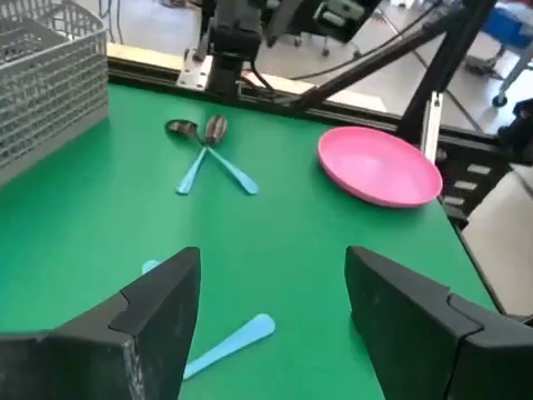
How deep is the light blue handle at (259, 327) relative to the fingertips, in the gripper's pointing direction?
A) 31 cm
B) 50 cm
C) 12 cm
D) 19 cm
Answer:
D
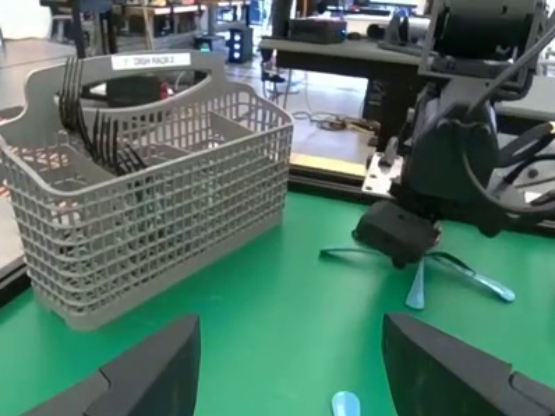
How deep is the light blue handle at (346, 404) relative to the fingertips, in the gripper's pointing direction?
A) 18 cm
B) 9 cm
C) 37 cm
Answer:
A
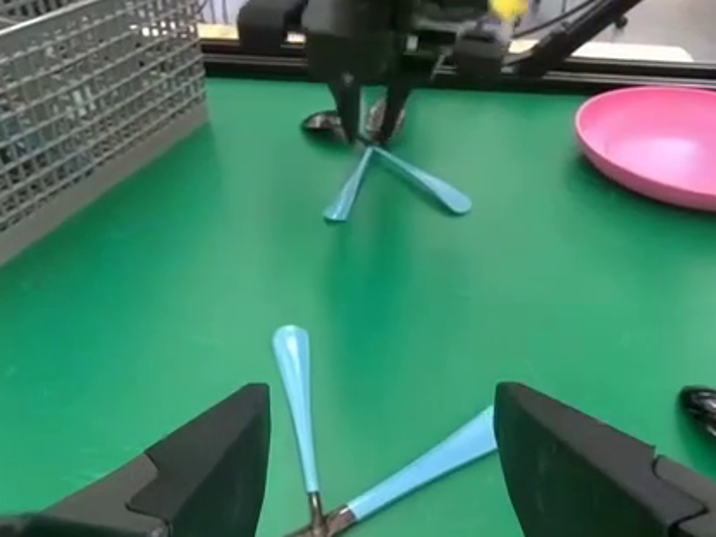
How deep is the blue-handled utensil at (470, 441) relative to the fingertips, in the gripper's pointing direction?
A) 14 cm
B) 3 cm
C) 6 cm
D) 29 cm
Answer:
A
